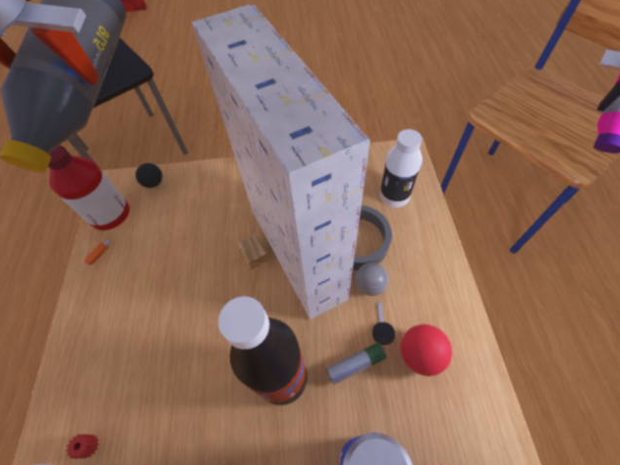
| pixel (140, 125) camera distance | 1.947 m |
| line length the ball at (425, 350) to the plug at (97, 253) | 0.461 m |
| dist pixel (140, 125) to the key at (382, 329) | 1.941 m |
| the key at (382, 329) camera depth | 0.447 m |
